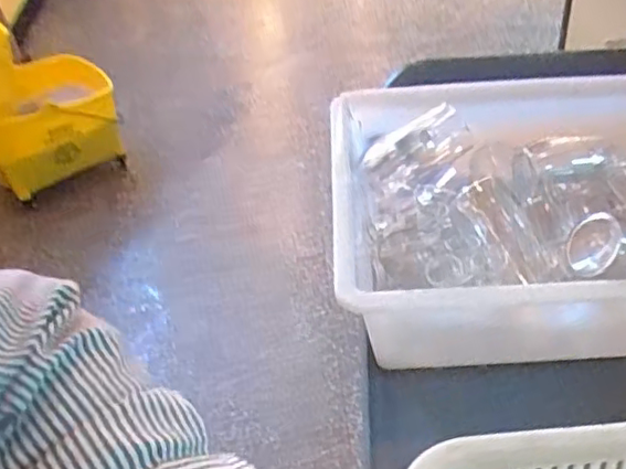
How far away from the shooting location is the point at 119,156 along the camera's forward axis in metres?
2.501

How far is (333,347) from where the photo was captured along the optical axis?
5.624 ft

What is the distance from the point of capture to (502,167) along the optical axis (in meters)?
0.782

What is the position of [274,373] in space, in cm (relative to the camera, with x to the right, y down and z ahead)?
(-9.3, 35.1, 172.7)

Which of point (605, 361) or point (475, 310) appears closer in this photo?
point (475, 310)

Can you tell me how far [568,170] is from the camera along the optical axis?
67.0 centimetres

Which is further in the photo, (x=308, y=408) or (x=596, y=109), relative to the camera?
(x=308, y=408)

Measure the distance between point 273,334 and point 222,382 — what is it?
0.188m

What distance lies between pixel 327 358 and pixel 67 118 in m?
1.300

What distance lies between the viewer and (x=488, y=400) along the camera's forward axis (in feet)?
2.009

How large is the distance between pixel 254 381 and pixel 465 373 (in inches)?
46.02

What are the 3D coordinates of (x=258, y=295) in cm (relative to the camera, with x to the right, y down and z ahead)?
(-15.2, 17.7, 199.3)

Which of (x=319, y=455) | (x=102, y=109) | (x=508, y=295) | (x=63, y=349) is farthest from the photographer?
(x=102, y=109)

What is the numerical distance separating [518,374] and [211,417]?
3.781ft

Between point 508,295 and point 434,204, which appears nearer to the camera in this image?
point 508,295

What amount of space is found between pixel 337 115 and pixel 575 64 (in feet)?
1.077

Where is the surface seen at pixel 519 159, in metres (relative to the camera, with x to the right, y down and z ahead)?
(0.209, -0.076, 0.665)

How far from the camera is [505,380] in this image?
0.607m

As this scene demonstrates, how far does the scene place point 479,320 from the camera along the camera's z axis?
21.30 inches

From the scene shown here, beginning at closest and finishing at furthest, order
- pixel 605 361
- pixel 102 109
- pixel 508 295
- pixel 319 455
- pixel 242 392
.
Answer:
1. pixel 508 295
2. pixel 605 361
3. pixel 319 455
4. pixel 242 392
5. pixel 102 109

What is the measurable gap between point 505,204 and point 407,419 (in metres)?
0.220

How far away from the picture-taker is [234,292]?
2021 mm

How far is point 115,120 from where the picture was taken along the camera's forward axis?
2.445 meters
